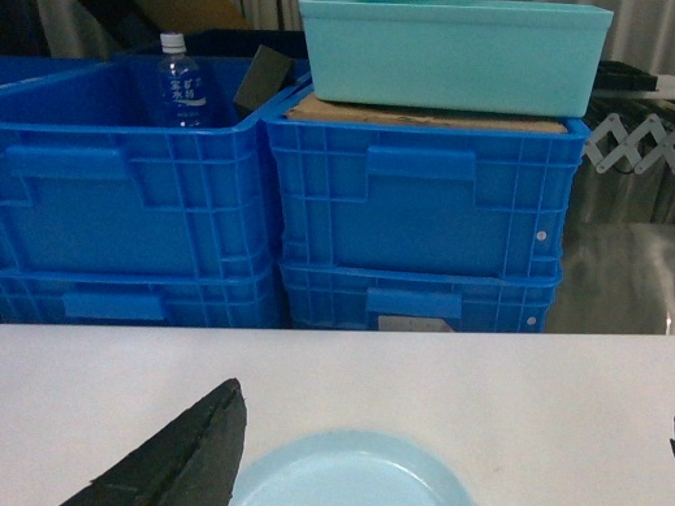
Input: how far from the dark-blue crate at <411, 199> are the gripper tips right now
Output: around 435 mm
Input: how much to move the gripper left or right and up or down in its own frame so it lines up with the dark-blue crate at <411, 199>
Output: left: 18 mm, down: 118 mm
